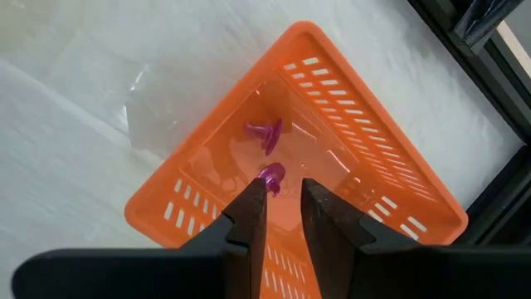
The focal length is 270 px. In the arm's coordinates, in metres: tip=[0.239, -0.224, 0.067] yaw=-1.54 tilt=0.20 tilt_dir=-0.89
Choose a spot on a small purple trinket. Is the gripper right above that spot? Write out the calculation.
Small purple trinket: at (274, 173)
Spot straight below the gripper: (262, 152)
Error right in the picture ≈ 0.008 m
Error up in the picture ≈ -0.014 m
Picture right, in the arm's axes = (cos(yaw), sin(yaw)) = (cos(-1.54), sin(-1.54)) = (0.031, -1.000)
Picture up, in the arm's axes = (-sin(yaw), cos(yaw)) = (1.000, 0.031)
Move = error right × picture right + error up × picture up = 0.008 × (0.031, -1.000) + (-0.014) × (1.000, 0.031) = (-0.014, -0.008) m
New position = tip + move = (0.239, -0.224) + (-0.014, -0.008) = (0.225, -0.232) m
Distance to move = √((-0.014)² + (-0.008)²) = 0.016 m
Lined up (within 0.02 m)? 0.016 < 0.02, so yes
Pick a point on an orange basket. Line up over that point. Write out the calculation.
Orange basket: at (345, 148)
Spot straight below the gripper: (262, 152)
Error right in the picture ≈ 0.058 m
Error up in the picture ≈ 0.000 m
Picture right, in the arm's axes = (cos(yaw), sin(yaw)) = (cos(-1.54), sin(-1.54)) = (0.031, -1.000)
Picture up, in the arm's axes = (-sin(yaw), cos(yaw)) = (1.000, 0.031)
Move = error right × picture right + error up × picture up = 0.058 × (0.031, -1.000) + 0.000 × (1.000, 0.031) = (0.002, -0.058) m
New position = tip + move = (0.239, -0.224) + (0.002, -0.058) = (0.241, -0.282) m
Distance to move = √(0.002² + (-0.058)²) = 0.058 m
Lined up before moving (within 0.02 m)? 0.058 ≥ 0.02, so no
